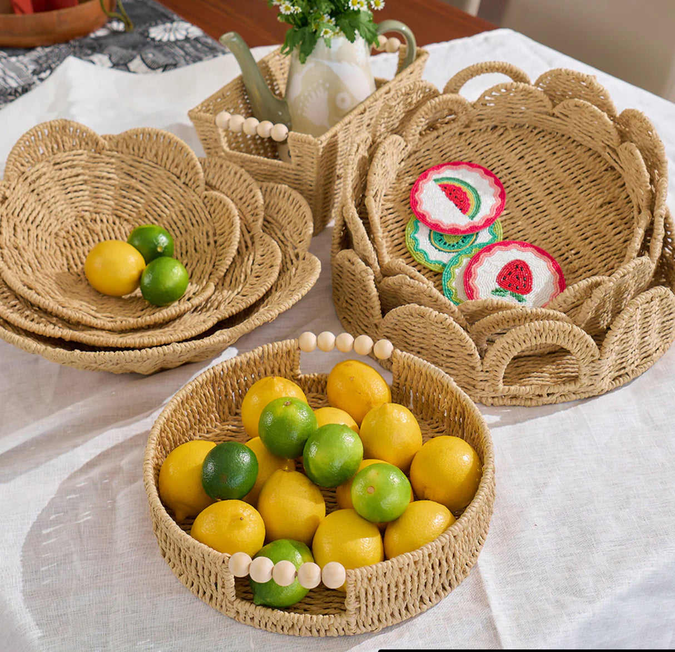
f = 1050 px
the yellow lemon in basket at (185, 479) camera range ... 89.3 centimeters
deeper of the green beaded coaster at (445, 243) and the round woven basket of fruit at (321, 488) ... The green beaded coaster
the strawberry beaded coaster at (514, 273) / the yellow lemon in basket at (185, 479) distance ... 42.4 centimeters
direct distance the spot at (561, 90)–the green beaded coaster at (445, 243) ... 23.8 centimeters
depth of the strawberry beaded coaster at (514, 273) ... 110.8 centimeters
